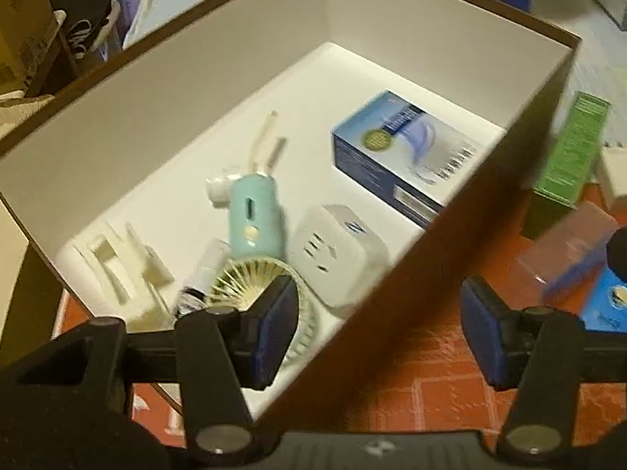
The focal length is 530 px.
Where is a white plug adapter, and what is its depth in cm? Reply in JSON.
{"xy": [340, 250], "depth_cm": 31.7}
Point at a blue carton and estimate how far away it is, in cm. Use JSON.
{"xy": [400, 151], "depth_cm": 38.0}
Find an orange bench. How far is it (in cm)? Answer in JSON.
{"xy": [429, 382], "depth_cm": 30.7}
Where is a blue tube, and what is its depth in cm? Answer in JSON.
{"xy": [616, 297], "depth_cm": 34.1}
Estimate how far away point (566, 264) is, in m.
0.305
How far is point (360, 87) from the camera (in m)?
0.485
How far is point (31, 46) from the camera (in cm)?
98.4
